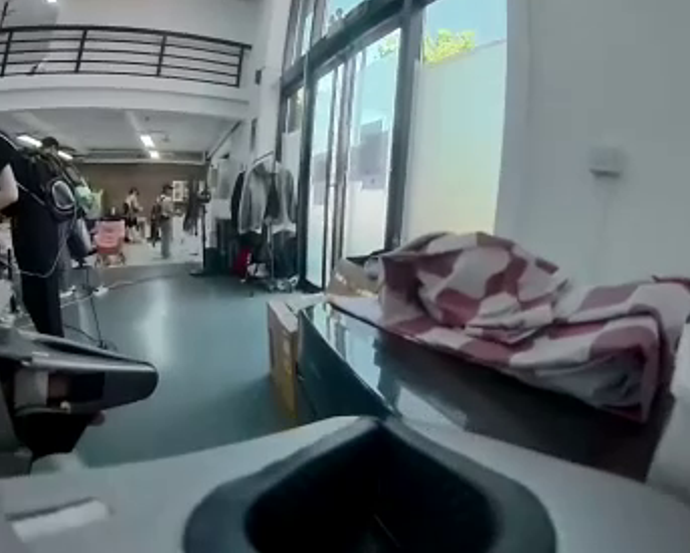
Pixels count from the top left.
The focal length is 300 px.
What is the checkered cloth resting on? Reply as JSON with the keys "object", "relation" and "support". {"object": "checkered cloth", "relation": "on", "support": "dark glossy surface"}
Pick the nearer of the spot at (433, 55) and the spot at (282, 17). spot at (433, 55)
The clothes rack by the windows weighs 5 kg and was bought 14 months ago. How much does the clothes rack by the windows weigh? The clothes rack weighs 5 kg.
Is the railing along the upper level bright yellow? No, the railing along the upper level is black.
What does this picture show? It shows a bright indoor space with tall windows, a crumpled patterned cloth on a dark surface to the right, and people and a clothes rack in the background.
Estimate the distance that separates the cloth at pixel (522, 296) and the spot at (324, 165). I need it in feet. 9.0
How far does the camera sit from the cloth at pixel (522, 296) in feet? 1.2
